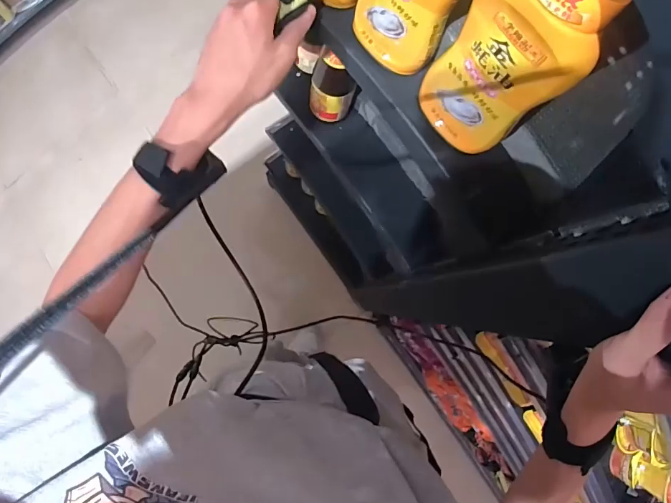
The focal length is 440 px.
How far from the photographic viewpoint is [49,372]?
25.6cm

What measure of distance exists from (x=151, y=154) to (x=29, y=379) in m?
0.196

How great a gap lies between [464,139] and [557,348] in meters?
0.181

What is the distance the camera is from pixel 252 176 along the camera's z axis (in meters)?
1.630

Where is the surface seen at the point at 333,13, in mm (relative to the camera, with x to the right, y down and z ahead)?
(6, -221, 371)

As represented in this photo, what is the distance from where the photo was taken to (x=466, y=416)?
1.092 m

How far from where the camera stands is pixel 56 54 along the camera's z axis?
4.858 feet

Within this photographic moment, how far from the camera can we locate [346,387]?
542 mm

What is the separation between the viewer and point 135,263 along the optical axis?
364 millimetres

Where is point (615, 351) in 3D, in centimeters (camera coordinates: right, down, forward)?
(14.7, 5.0, 19.0)

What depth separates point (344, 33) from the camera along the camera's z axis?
1.211 ft

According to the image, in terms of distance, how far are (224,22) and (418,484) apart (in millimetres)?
435

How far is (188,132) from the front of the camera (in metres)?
0.315

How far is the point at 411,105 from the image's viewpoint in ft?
1.203

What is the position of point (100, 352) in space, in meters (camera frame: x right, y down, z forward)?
(-0.187, 0.083, 0.313)
